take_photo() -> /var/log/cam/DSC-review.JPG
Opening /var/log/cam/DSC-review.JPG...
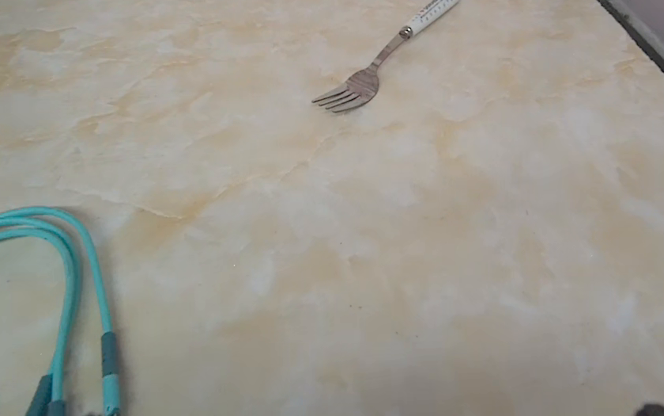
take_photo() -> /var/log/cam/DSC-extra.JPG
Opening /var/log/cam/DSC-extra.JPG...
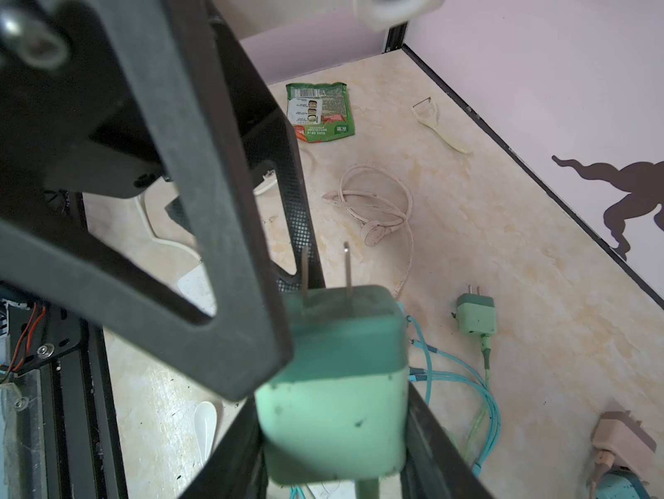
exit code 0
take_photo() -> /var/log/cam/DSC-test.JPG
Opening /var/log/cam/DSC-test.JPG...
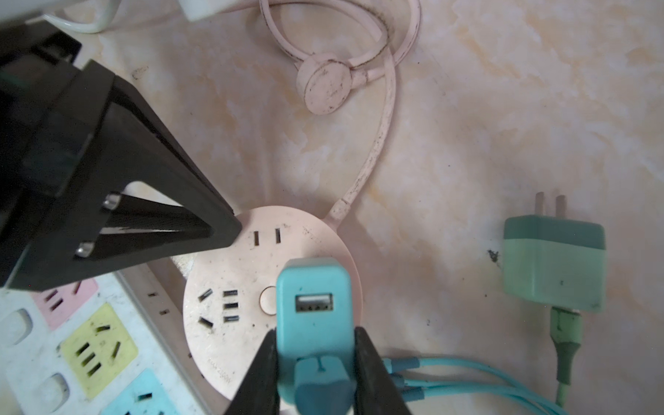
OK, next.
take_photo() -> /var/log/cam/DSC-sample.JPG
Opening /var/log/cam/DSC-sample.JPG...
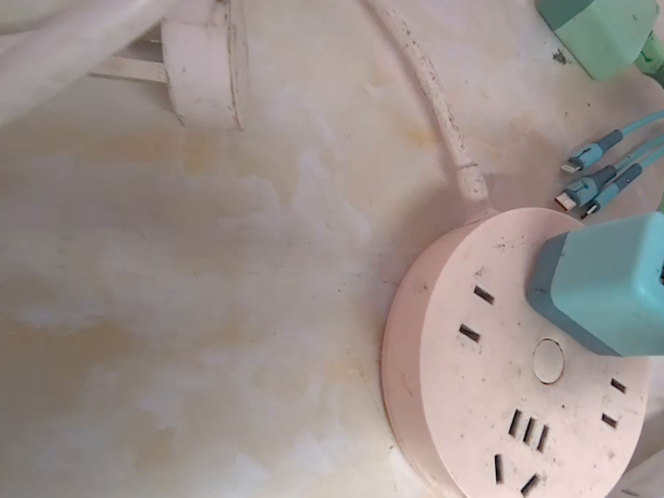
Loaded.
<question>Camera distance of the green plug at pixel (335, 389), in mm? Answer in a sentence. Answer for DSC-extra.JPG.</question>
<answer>Its depth is about 71 millimeters.</answer>
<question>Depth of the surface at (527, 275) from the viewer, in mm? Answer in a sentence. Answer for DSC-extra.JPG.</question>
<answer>It's 422 millimeters away.</answer>
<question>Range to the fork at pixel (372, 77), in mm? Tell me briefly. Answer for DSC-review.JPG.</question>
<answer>Around 341 millimeters.</answer>
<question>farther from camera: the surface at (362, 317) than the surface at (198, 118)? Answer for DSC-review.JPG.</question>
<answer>No.</answer>
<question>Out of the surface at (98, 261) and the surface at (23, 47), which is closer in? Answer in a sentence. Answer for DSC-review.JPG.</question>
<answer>The surface at (98, 261) is closest.</answer>
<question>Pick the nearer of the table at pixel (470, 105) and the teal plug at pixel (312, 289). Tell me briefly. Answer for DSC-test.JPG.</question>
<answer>The teal plug, I think.</answer>
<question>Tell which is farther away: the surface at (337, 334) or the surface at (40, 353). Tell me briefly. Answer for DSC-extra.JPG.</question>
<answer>The surface at (40, 353).</answer>
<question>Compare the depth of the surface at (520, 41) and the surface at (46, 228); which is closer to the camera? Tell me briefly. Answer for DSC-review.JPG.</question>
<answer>Should be the surface at (46, 228).</answer>
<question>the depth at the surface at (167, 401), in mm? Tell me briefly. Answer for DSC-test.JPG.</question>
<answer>About 126 millimeters.</answer>
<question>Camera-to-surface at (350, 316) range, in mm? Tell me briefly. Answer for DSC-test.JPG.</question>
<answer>83 millimeters or so.</answer>
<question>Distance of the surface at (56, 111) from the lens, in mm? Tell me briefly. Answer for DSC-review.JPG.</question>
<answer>About 333 millimeters.</answer>
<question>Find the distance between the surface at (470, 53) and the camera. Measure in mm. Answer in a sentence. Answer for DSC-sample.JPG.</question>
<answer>It's 202 millimeters away.</answer>
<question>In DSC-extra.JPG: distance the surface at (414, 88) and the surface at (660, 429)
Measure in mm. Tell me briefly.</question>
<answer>Best guess: 627 millimeters.</answer>
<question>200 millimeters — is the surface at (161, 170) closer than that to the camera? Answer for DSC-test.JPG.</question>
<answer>Yes.</answer>
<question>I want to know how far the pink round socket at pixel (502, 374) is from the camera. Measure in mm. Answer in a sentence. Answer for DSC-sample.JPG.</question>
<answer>I'd say 152 millimeters.</answer>
